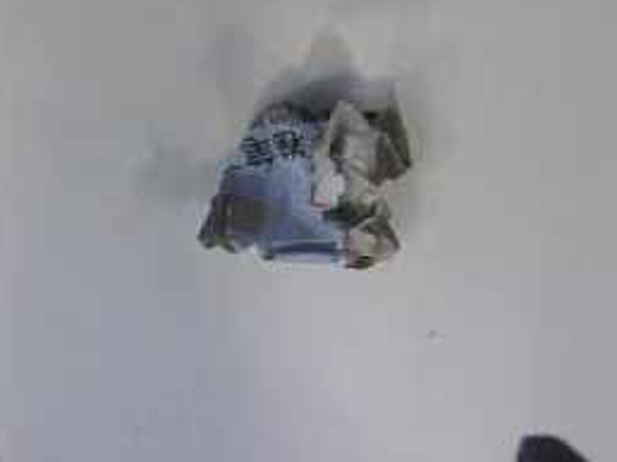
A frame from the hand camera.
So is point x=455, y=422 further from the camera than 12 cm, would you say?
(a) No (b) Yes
(b) Yes
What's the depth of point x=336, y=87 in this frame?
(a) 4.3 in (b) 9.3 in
(b) 9.3 in
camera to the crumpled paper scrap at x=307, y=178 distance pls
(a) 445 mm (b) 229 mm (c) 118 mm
(b) 229 mm
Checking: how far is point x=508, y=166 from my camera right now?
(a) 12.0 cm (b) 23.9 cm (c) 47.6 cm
(b) 23.9 cm
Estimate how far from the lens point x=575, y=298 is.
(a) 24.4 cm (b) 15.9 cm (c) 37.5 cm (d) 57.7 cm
(a) 24.4 cm
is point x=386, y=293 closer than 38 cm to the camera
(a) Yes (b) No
(a) Yes
